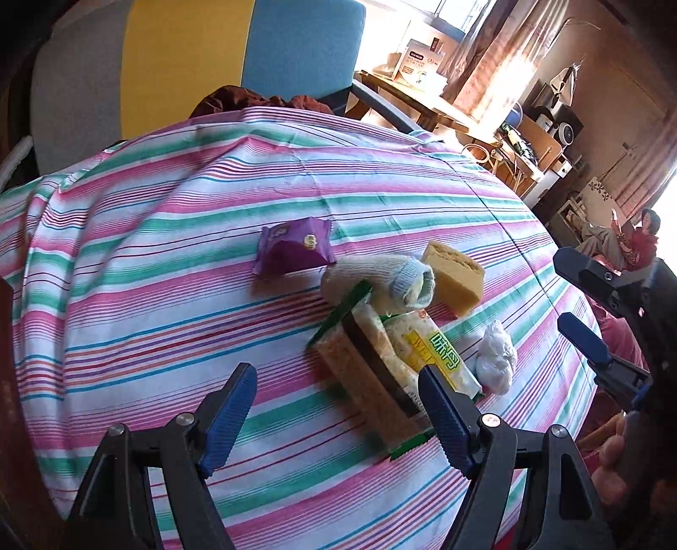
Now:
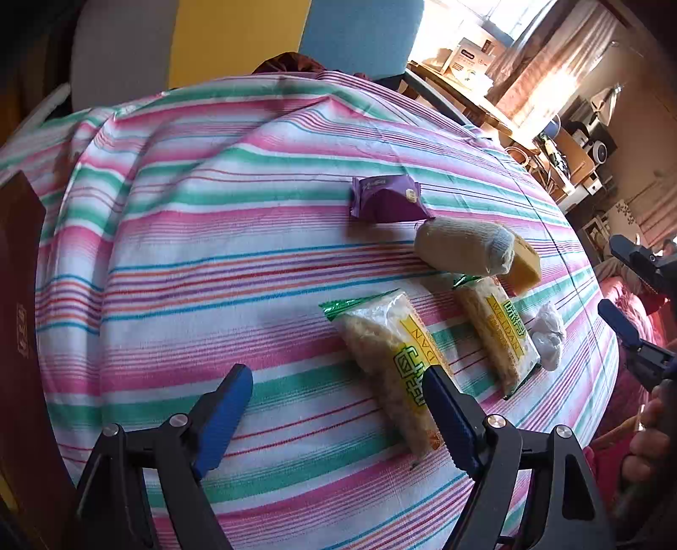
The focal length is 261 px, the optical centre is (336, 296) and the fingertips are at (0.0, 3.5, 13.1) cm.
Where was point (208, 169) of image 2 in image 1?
[129, 246]
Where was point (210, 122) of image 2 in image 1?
[137, 187]
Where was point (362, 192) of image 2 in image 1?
[267, 244]
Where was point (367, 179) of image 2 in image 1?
[273, 228]
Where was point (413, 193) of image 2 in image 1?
[313, 238]
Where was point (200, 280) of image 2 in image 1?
[128, 355]
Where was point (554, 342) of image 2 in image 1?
[500, 366]
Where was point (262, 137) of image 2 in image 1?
[176, 201]
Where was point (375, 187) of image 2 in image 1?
[275, 239]
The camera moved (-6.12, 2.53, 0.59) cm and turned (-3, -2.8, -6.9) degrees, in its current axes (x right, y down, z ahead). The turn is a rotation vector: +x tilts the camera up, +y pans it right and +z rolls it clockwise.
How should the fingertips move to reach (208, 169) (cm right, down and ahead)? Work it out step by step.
Same point in image 1: (129, 246)
Lens distortion: too large to triangulate
Depth ≈ 16.3 cm
Right of the camera ≈ -9.7 cm
Down from the camera ≈ -9.6 cm
Offset = (right, down, depth) − fingertips = (-9.7, -9.6, 16.3) − (0.0, 3.5, 13.1) = (-9.7, -13.1, 3.2) cm
Is that point where the fingertips would close? no
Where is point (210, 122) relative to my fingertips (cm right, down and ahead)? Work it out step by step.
Same point in image 1: (137, 187)
Lens distortion: too large to triangulate
Depth ≈ 20.0 cm
Right of the camera ≈ -13.0 cm
Down from the camera ≈ -18.0 cm
Offset = (right, down, depth) − fingertips = (-13.0, -18.0, 20.0) − (0.0, 3.5, 13.1) = (-13.0, -21.5, 6.9) cm
Is that point where the fingertips would close? no
